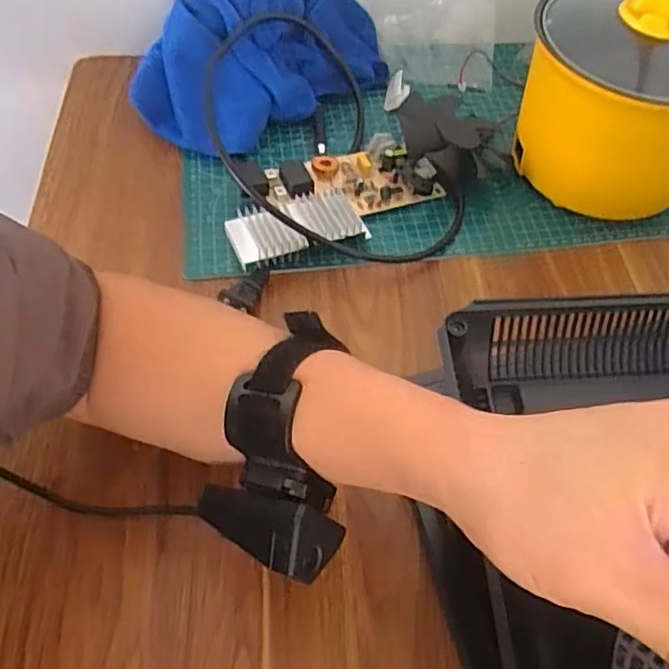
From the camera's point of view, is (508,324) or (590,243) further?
(590,243)

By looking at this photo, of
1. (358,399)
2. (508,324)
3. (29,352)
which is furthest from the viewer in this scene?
(508,324)

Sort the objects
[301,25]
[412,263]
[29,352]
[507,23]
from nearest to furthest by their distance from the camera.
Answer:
[29,352]
[412,263]
[301,25]
[507,23]

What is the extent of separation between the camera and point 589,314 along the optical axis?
37.0 cm

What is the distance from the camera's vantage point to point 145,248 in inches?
19.26

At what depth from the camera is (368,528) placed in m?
0.350

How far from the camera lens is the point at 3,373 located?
27.3cm

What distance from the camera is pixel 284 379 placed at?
272 mm

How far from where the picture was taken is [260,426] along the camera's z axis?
27.3cm

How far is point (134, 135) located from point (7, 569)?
1.202 feet

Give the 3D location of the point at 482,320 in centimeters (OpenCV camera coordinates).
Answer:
(9.2, -0.9, 36.8)

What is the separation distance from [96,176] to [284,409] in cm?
36.2

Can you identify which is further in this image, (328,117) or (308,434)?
(328,117)

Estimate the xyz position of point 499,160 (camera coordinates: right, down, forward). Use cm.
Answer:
(14.8, -15.5, 53.2)

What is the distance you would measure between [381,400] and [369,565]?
0.476ft

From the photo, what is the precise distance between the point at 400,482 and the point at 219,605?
0.156 m

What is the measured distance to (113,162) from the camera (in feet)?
1.796

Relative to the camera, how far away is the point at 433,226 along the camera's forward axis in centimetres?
50.0

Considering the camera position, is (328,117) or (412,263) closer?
(412,263)

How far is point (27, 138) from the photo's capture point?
738mm

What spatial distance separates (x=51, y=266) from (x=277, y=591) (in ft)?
0.663

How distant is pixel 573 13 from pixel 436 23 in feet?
0.514

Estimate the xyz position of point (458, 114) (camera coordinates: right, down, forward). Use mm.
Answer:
(115, -201, 551)
